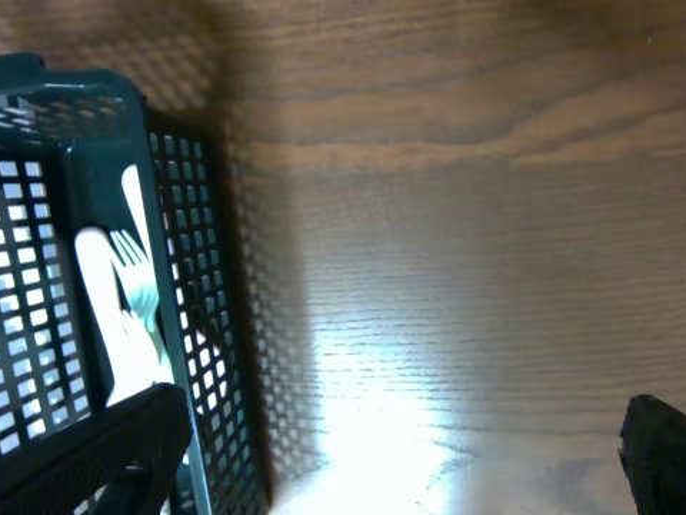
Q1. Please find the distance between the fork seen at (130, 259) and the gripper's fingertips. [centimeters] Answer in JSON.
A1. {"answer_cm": 25.7}

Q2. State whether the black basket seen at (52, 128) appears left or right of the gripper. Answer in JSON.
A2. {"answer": "left"}

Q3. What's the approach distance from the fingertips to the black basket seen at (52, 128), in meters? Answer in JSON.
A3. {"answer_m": 0.184}

